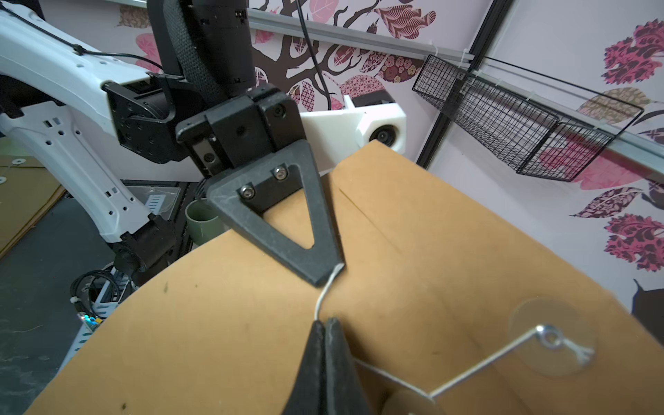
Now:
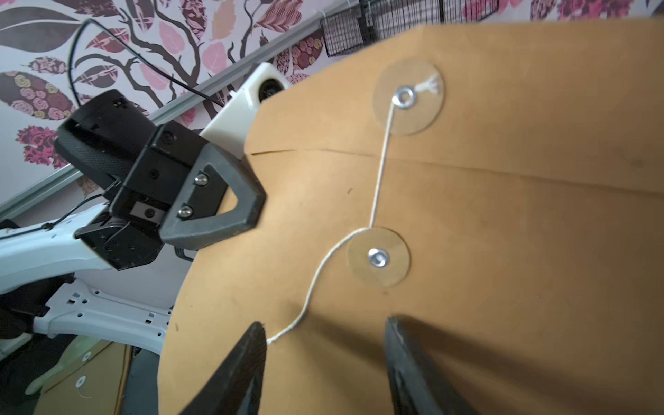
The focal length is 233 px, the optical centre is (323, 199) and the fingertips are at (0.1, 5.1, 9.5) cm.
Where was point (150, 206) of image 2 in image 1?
[212, 151]
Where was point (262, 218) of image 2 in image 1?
[330, 287]
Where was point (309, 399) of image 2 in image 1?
out of view
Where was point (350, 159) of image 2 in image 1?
[453, 326]
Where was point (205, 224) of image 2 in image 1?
[265, 231]
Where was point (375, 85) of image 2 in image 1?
[531, 300]
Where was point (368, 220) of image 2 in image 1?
[431, 390]
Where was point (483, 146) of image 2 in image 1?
out of view
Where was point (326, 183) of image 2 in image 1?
[418, 325]
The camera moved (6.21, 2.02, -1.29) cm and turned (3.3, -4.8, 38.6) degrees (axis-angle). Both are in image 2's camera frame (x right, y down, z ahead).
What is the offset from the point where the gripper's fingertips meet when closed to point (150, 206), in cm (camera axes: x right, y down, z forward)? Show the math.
Same point in image 1: (212, 151)
Lens distortion: small
Corrected for the turn = (212, 151) rotated by (-3.3, 4.8, -38.6) degrees = (233, 236)
Parallax in x = 233 − 150 = 83 px
Pixels from centre = 233 − 323 = -90 px
Depth = (focal length × move right − pixels from centre × move ahead) / parallax = (233 × 6.21 − (-90) × (-1.29)) / 83 = (1446.93 − 116.1) / 83 = 1330.83 / 83 = 16.0 cm
Right of the camera = (x − centre x) × depth / focal length = (150 − 323) × 16.0 / 233 = -11.9 cm
Down from the camera = (y − centre y) × depth / focal length = (206 − 199) × 16.0 / 233 = 0.5 cm
From the fingertips = (right, down, depth) − fingertips = (-11.9, 0.5, 16.0) − (0.1, 5.1, 9.5) = (-12.0, -4.6, 6.5) cm
If I closed now, would that point be between the fingertips? no
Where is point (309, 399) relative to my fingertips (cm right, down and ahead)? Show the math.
Same point in image 1: out of view, so can't triangulate
Depth ≈ 9.6 cm
Right of the camera ≈ -0.6 cm
Down from the camera ≈ 7.7 cm
From the fingertips = (right, down, depth) − fingertips = (-0.6, 7.7, 9.6) − (0.1, 5.1, 9.5) = (-0.7, 2.6, 0.1) cm
If I closed now, would that point be between the fingertips? no
